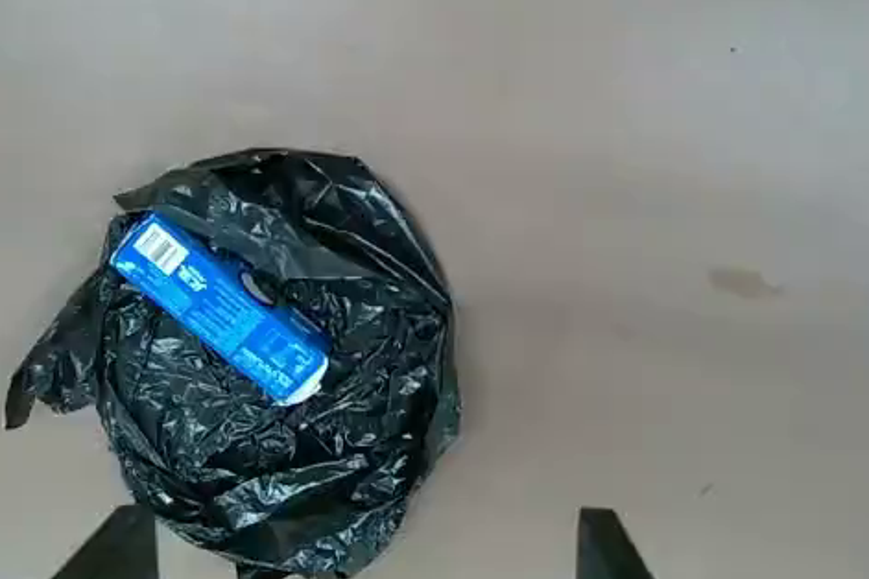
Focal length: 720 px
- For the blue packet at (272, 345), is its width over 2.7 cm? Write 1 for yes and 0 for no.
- 1
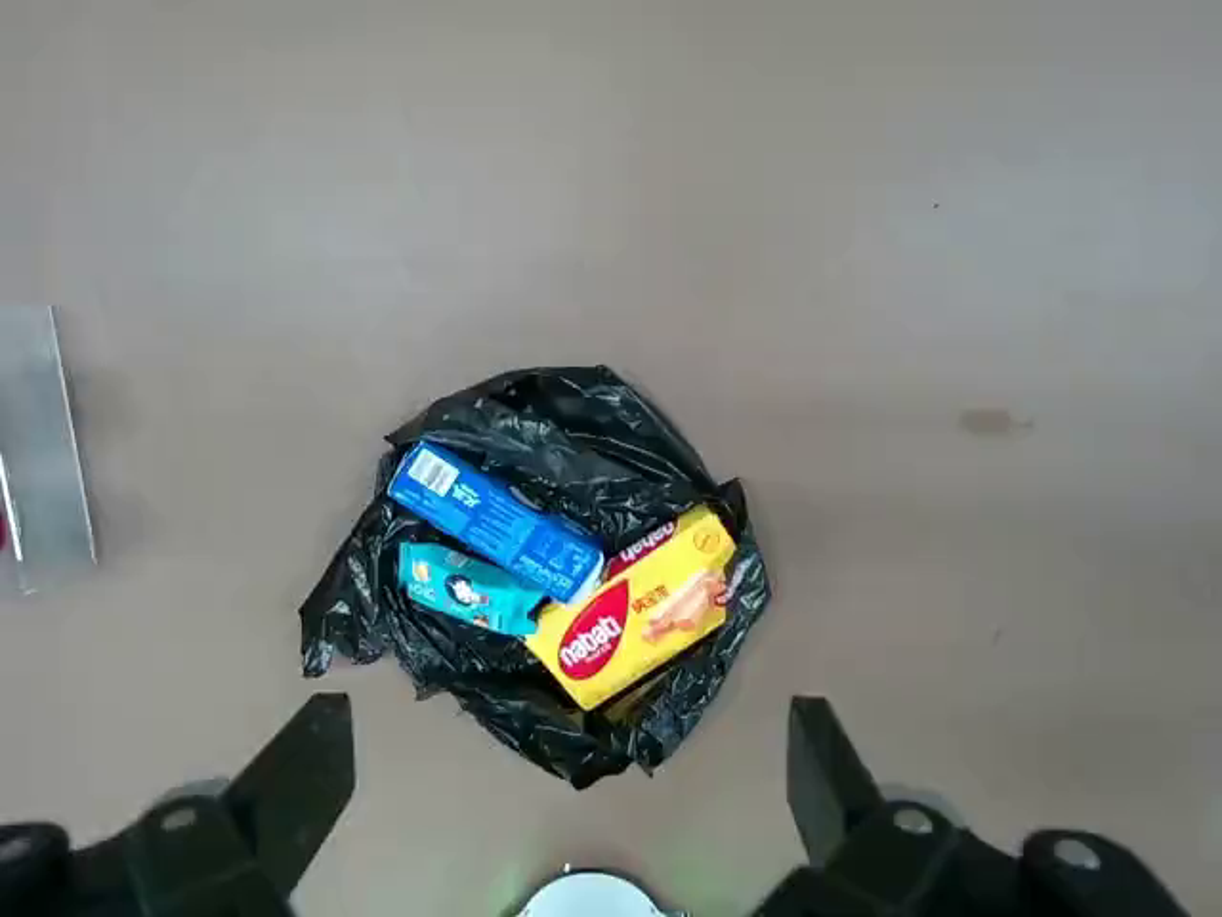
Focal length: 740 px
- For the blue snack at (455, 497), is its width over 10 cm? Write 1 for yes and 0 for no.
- 0
